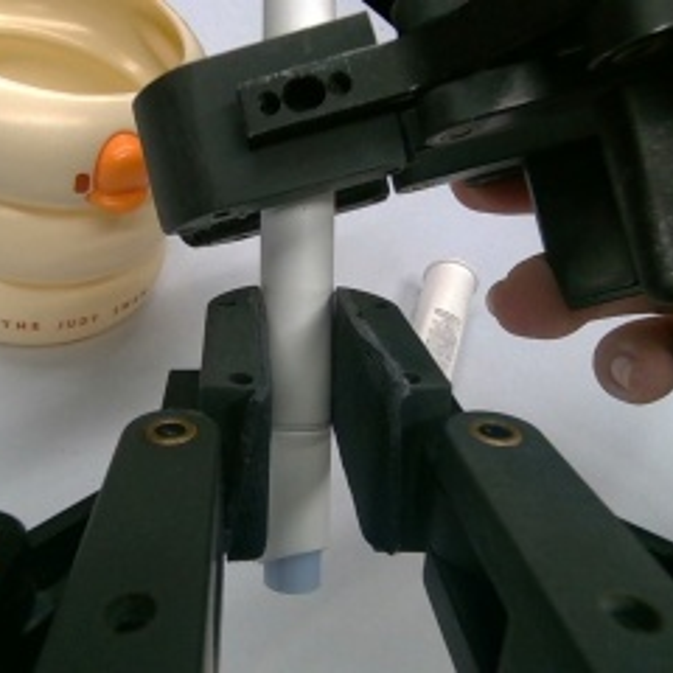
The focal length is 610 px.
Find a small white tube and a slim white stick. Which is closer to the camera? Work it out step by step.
Small white tube: at (450, 281), depth: about 28.7 cm
Slim white stick: at (298, 225), depth: about 9.2 cm
Comparison: 9.2 < 28.7
Closer: slim white stick
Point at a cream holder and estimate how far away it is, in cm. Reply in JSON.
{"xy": [18, 239], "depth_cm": 16.7}
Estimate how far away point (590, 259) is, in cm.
10.7
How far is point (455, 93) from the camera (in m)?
0.081
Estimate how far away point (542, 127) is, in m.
0.103
